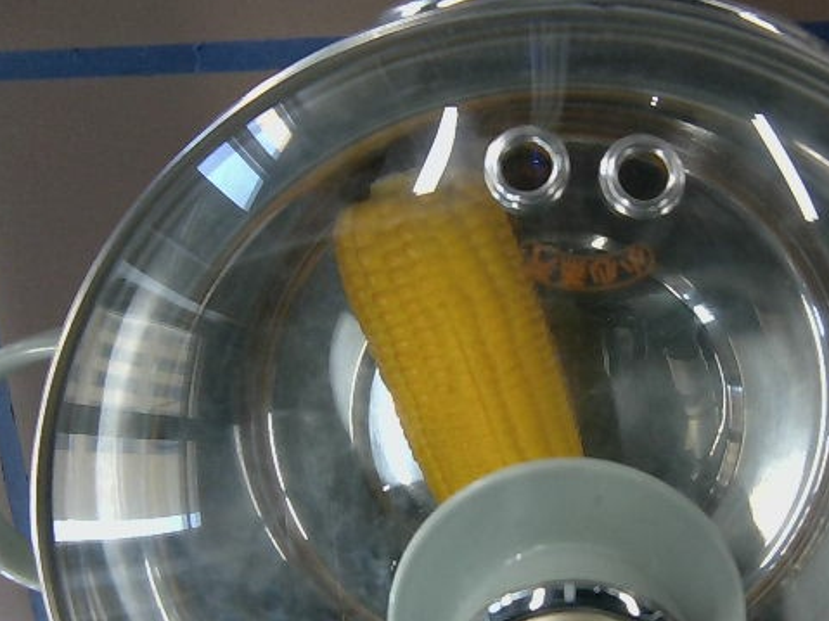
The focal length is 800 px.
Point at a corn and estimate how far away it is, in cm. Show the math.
Position in the image: (450, 350)
Endpoints: (376, 361), (538, 300)
Size in the image = sqrt((538 - 376)^2 + (361 - 300)^2) = 173 px
True size ≈ 4.9 cm
Depth = focal length * true size / size in the image = 800 * 4.9 / 173 = 22.7 cm
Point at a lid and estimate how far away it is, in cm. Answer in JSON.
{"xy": [822, 419], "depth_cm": 25.9}
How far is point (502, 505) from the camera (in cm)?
15.0
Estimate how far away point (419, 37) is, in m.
0.16
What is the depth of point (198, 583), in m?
0.23
